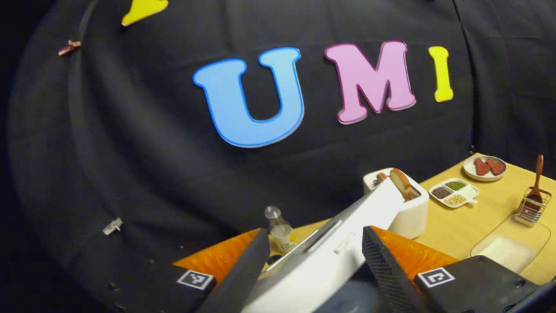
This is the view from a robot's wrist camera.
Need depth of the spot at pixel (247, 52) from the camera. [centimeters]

53.0 centimeters

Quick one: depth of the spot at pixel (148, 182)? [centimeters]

59.0 centimeters

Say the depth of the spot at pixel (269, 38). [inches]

20.7 inches

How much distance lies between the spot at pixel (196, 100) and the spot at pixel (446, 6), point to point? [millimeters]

1326 millimeters

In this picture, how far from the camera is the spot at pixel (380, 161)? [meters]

0.699 meters

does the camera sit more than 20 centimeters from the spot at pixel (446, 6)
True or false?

true

